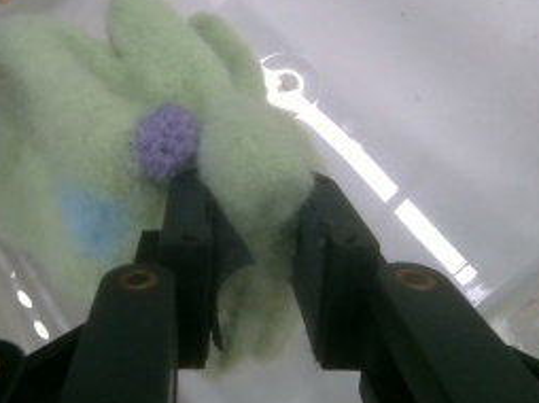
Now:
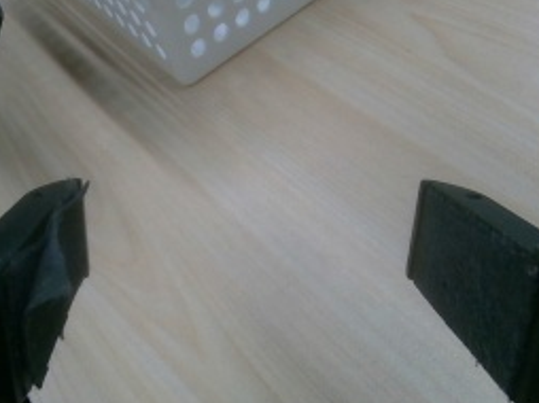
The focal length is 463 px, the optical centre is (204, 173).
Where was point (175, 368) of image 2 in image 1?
out of view
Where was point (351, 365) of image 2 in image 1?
out of view
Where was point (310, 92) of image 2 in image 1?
out of view
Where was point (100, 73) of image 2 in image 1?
out of view
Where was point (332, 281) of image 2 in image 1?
out of view
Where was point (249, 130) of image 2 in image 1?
out of view
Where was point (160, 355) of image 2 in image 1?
out of view
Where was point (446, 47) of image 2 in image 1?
out of view
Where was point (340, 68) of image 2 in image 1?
out of view
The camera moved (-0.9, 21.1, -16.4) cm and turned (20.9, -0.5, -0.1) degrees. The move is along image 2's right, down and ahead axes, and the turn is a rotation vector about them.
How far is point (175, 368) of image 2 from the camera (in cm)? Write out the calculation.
In image 1: out of view, so can't triangulate
Depth by eye ≈ 17.2 cm
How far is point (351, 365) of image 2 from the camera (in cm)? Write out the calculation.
In image 1: out of view, so can't triangulate
Depth by eye ≈ 15.9 cm
